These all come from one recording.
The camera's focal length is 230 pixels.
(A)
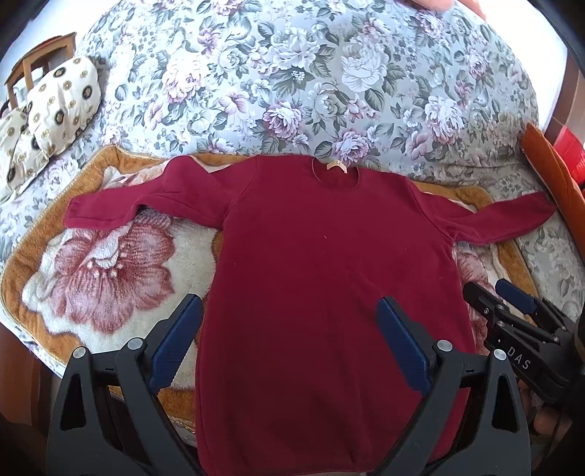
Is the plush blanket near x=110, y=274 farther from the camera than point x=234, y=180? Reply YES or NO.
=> NO
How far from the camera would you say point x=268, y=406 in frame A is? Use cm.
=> 17.0
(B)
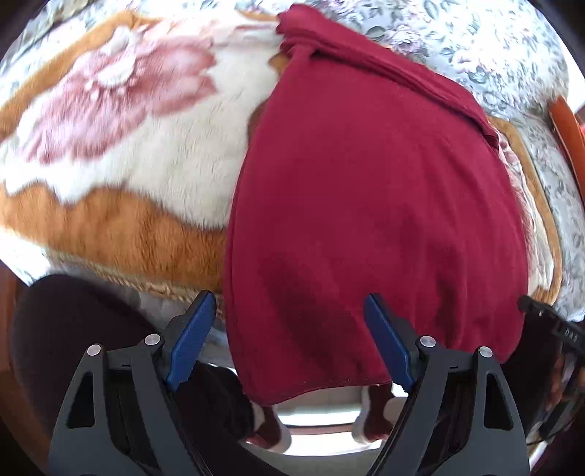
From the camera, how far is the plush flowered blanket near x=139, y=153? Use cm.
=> 12.1
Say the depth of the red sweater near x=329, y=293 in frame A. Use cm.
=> 24.9
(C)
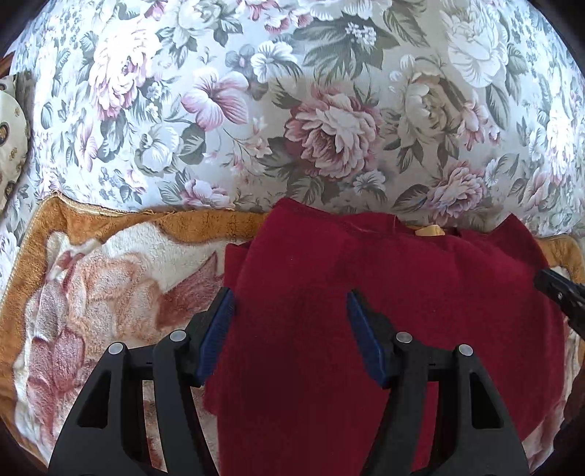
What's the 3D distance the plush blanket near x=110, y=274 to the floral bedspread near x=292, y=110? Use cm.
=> 24.5
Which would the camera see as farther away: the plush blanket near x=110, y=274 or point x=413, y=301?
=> plush blanket near x=110, y=274
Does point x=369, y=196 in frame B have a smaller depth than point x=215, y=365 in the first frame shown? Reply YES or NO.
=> YES
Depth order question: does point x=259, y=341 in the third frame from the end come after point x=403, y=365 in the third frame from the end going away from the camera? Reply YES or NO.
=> YES
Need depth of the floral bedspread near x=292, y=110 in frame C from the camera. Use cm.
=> 16.5
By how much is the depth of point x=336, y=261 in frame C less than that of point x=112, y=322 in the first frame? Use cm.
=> 5.8
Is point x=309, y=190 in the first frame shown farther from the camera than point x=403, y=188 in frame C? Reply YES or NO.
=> YES
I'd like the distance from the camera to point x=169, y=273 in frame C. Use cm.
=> 19.4
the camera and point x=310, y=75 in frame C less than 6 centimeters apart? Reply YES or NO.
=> NO
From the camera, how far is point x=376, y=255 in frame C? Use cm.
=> 15.0
